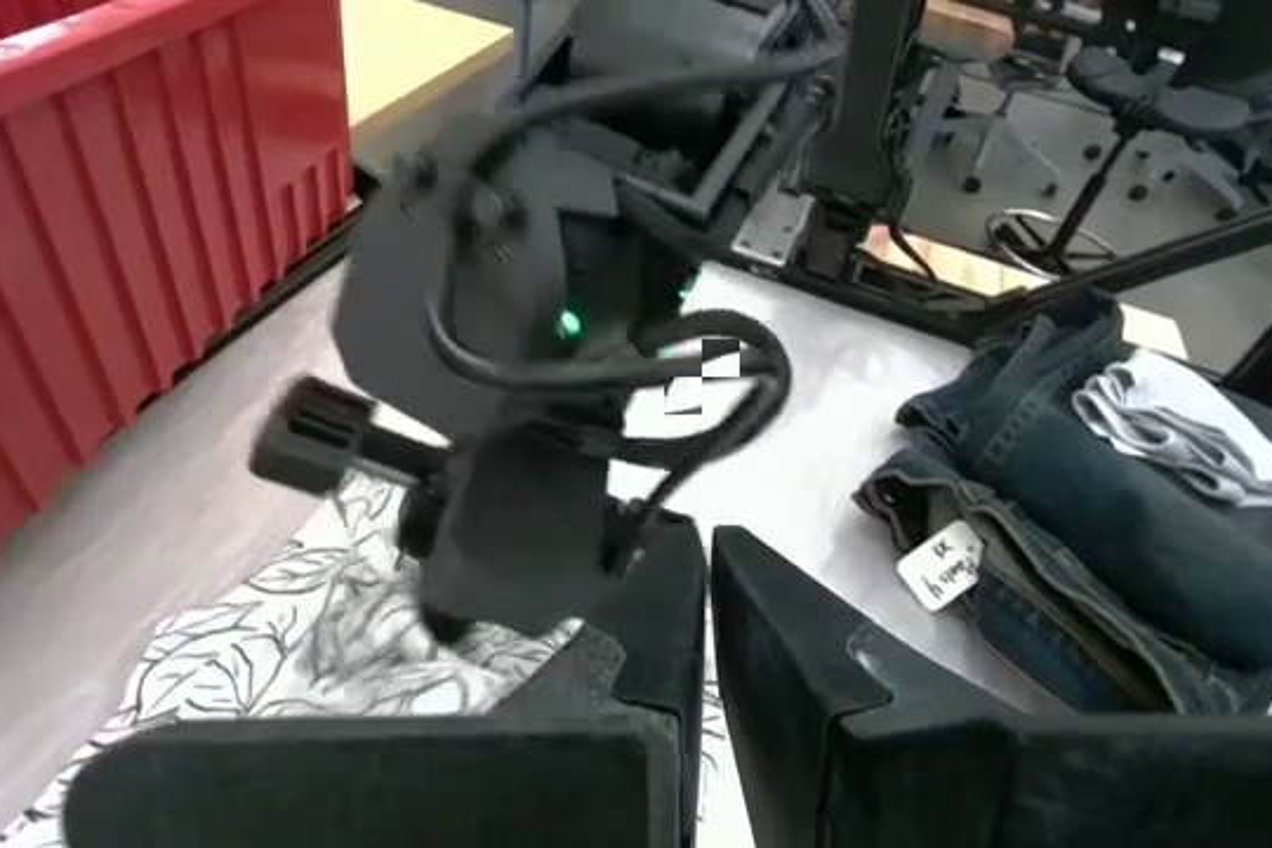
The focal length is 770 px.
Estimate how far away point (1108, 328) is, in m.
0.559
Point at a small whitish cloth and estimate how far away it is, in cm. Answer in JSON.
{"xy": [1148, 403], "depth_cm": 51.9}
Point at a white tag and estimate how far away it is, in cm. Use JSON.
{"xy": [938, 566], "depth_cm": 45.2}
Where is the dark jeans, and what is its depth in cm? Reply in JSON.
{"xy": [1157, 592], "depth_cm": 41.5}
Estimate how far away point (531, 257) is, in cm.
19.6
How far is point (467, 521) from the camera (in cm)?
23.0
